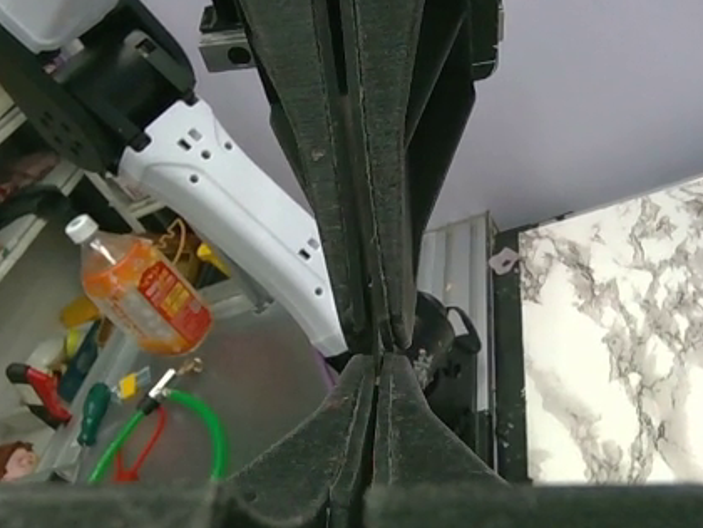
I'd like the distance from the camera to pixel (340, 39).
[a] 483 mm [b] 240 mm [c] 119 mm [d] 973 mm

[c]

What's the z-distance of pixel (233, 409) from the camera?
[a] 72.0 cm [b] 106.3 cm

[a]

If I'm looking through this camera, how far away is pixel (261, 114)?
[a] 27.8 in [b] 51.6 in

[a]

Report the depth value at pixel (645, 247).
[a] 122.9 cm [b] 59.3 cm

[b]

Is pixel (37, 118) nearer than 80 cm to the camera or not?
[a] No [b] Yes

[b]

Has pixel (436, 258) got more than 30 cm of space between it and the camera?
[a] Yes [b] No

[a]

